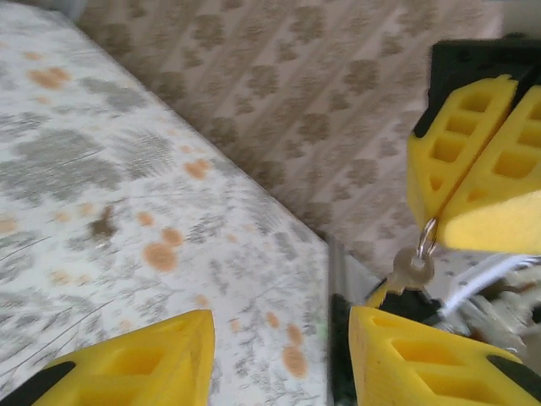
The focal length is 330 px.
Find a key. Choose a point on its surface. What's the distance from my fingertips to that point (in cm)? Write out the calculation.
Where the fingertips would meet: pixel (279, 324), depth ≈ 9.4 cm
Key: pixel (410, 275), depth ≈ 11.3 cm
Forward = object depth − fingertip depth = 11.3 − 9.4 = 1.9 cm
Right of the fingertips ≈ 4.5 cm
Down from the fingertips ≈ -1.0 cm
Total distance = √(forward² + right² + down²) = √(1.9² + 4.5² + (-1.0)²) = 5.0 cm
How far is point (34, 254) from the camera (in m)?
0.272
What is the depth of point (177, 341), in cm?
7.2
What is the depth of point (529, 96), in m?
0.116
